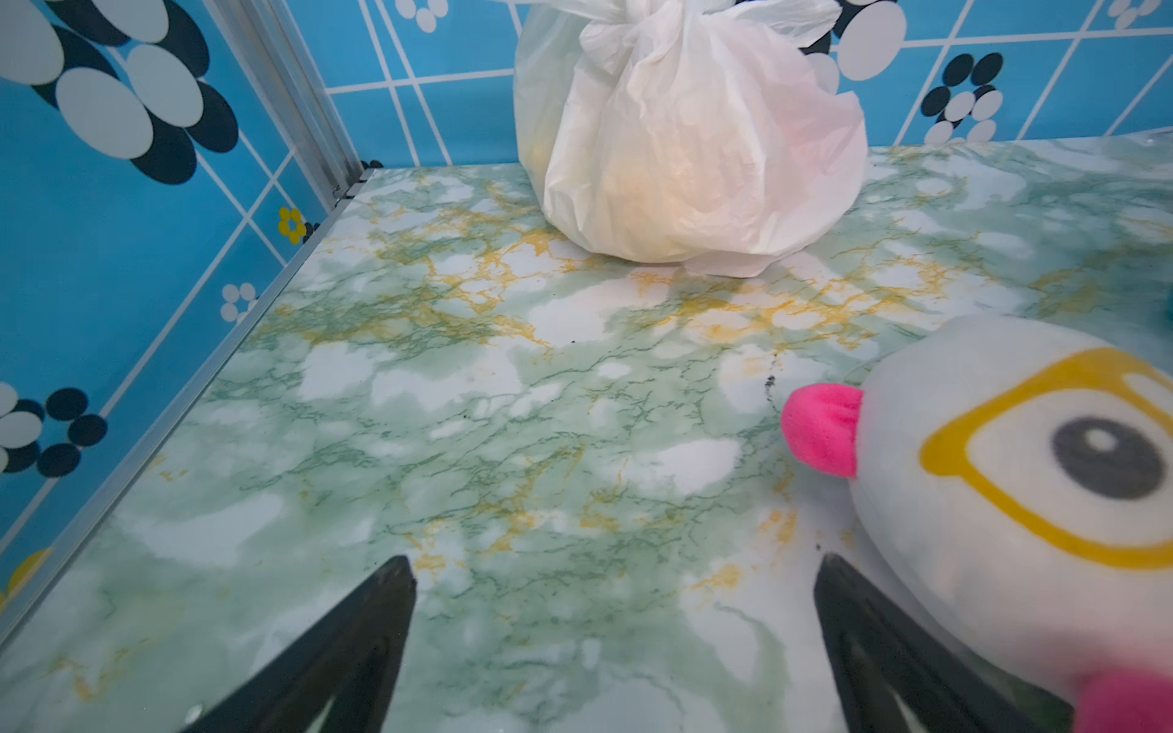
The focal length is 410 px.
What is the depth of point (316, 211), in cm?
42.1
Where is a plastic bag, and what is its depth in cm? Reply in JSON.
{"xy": [694, 156], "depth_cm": 21.0}
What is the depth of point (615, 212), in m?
0.236
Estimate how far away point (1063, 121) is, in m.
0.402
